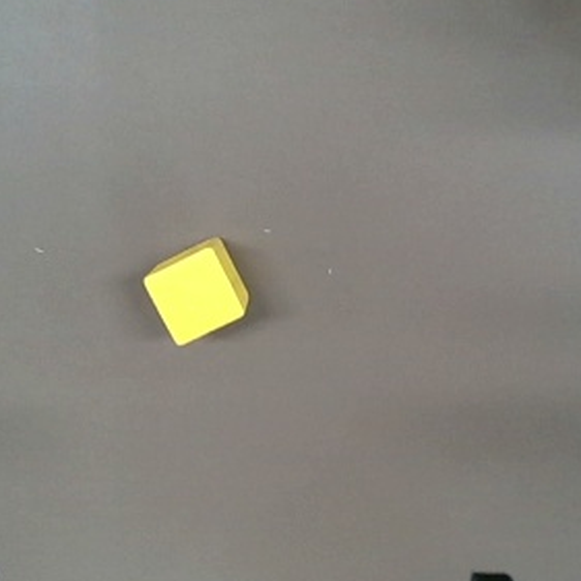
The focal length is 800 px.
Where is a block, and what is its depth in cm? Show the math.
Pixel: (197, 296)
Edge pixels: (178, 253), (216, 329)
Size in the image = √((216 − 178)² + (329 − 253)²) = 85 px
Physical size ≈ 5.3 cm
Depth = focal length × physical size / size in the image = 800 × 5.3 / 85 = 49.9 cm
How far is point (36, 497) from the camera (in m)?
0.589
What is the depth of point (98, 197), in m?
0.539
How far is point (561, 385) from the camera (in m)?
0.567
